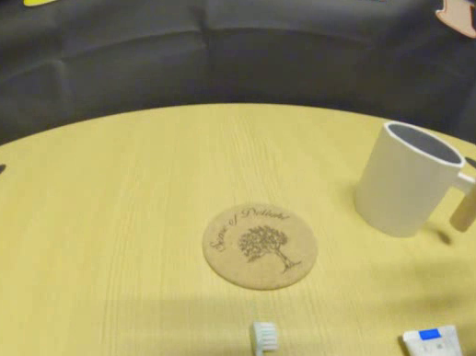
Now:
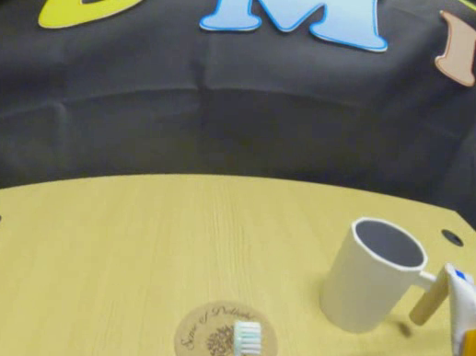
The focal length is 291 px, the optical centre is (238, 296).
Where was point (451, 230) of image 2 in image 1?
[475, 159]
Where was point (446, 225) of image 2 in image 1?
[470, 154]
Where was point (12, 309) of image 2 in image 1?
[22, 241]
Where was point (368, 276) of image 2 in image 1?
[409, 171]
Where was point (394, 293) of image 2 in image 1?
[435, 192]
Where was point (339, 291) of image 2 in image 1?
[377, 191]
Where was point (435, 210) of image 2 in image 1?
[455, 142]
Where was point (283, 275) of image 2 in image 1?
[313, 184]
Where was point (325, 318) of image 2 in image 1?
[363, 224]
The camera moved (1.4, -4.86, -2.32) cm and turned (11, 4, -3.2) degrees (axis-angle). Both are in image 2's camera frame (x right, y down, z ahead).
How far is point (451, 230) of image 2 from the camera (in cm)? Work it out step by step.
Same point in image 1: (475, 159)
Lens distortion: too large to triangulate
Depth by eye ~ 52.5 cm
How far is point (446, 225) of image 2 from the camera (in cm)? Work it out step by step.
Same point in image 1: (470, 154)
Lens distortion: too large to triangulate
Depth by eye ~ 53.9 cm
